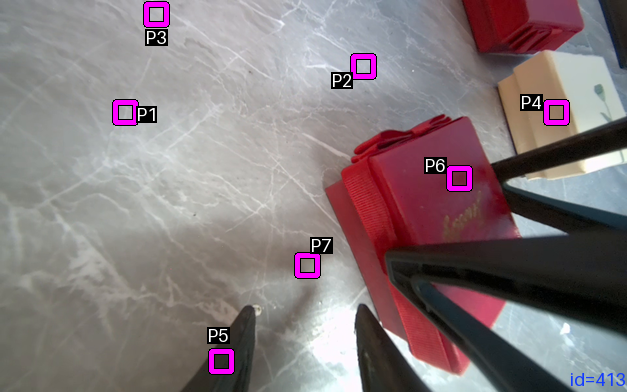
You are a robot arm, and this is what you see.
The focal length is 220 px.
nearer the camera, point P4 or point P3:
point P3
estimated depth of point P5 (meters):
0.064
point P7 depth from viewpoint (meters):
0.117
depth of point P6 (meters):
0.106
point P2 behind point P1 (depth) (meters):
0.049
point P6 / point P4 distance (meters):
0.130
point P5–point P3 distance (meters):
0.148
